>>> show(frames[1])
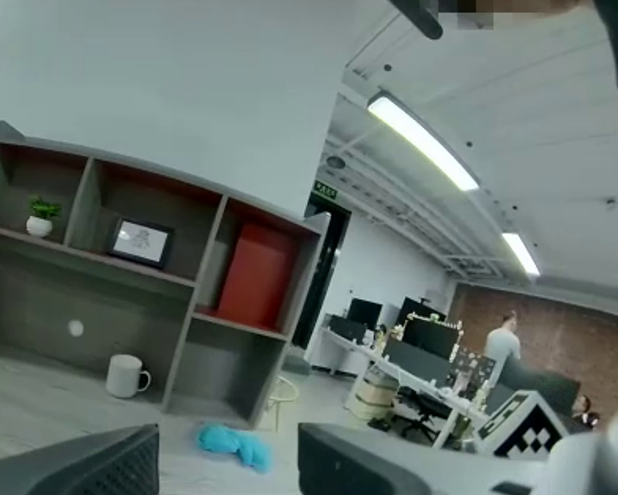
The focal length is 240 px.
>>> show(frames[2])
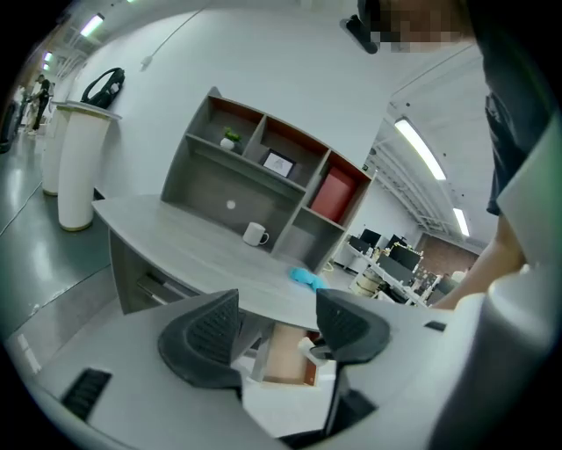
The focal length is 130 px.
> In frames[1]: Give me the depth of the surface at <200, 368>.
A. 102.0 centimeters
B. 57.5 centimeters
B. 57.5 centimeters
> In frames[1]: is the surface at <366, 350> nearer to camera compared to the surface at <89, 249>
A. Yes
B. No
B. No
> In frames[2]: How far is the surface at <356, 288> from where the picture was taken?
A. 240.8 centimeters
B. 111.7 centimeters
A. 240.8 centimeters
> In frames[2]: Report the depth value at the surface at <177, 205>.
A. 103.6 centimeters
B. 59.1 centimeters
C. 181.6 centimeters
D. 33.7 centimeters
B. 59.1 centimeters
